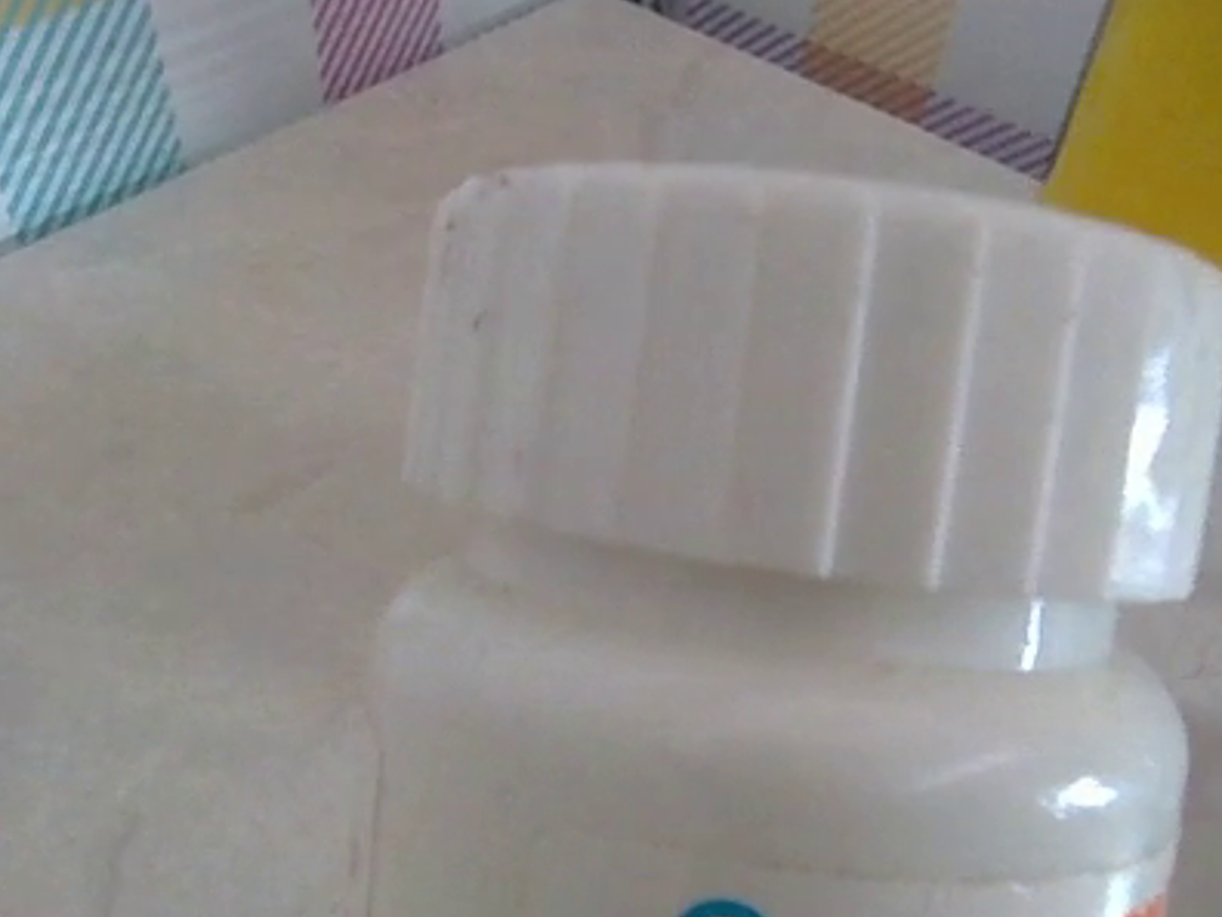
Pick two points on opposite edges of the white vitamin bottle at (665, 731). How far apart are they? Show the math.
Actual size: about 4.0 cm
Opposite edges: (373, 701), (1183, 786)
Size in pixels = sqrt((1183 - 373)^2 + (786 - 701)^2) = 814 px
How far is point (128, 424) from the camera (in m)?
0.44
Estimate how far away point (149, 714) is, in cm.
36.1
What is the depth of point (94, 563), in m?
0.40
